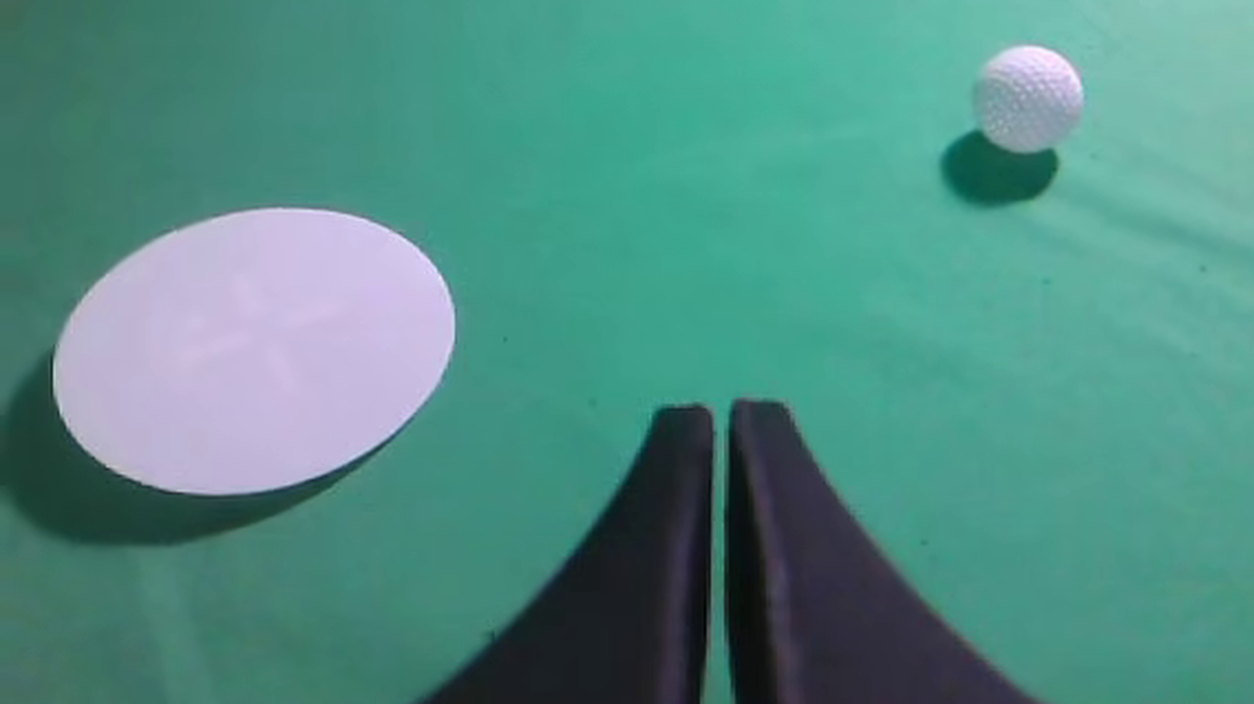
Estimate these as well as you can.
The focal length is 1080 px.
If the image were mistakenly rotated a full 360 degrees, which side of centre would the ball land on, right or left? right
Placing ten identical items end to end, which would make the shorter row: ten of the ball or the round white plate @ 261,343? the ball
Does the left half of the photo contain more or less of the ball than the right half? less
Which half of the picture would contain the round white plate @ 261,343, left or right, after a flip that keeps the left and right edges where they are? left
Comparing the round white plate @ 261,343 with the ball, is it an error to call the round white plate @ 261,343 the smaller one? yes
